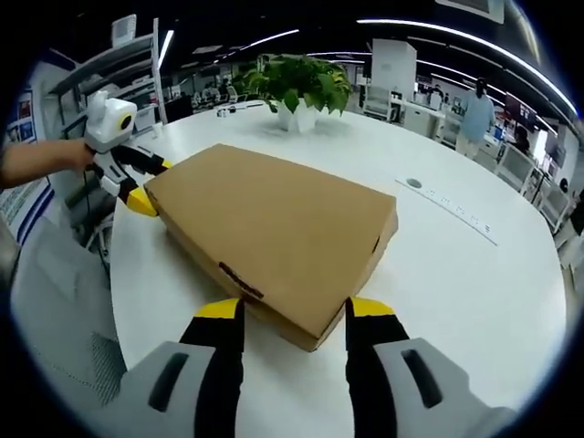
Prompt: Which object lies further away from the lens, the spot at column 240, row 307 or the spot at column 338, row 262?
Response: My answer is the spot at column 338, row 262.

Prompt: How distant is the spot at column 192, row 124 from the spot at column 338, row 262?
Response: approx 120 centimetres

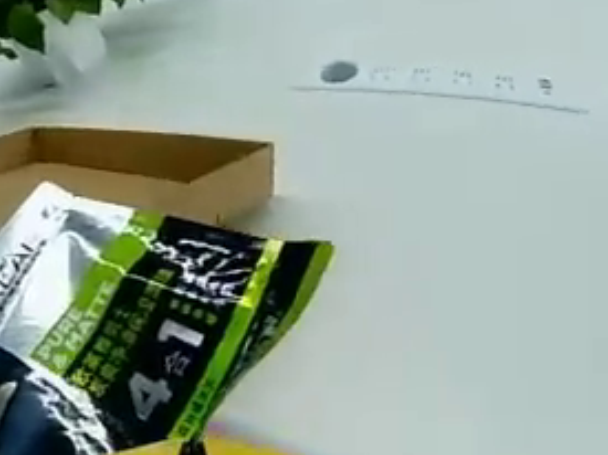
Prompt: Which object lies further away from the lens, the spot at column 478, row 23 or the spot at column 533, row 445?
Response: My answer is the spot at column 478, row 23.

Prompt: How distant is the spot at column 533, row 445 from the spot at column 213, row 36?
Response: approx 61 centimetres

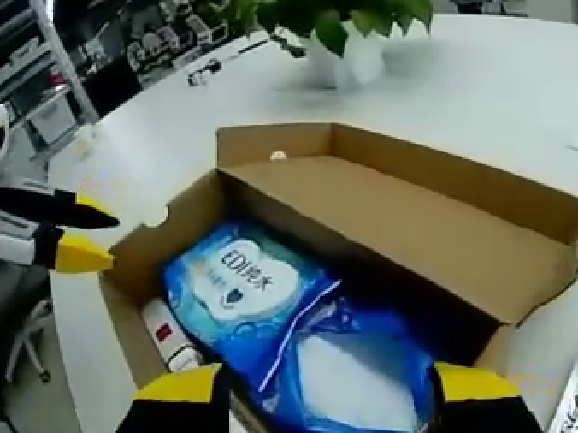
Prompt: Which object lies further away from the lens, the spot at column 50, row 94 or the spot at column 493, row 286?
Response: My answer is the spot at column 50, row 94.

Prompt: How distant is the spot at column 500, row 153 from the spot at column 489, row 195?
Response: approx 11 centimetres

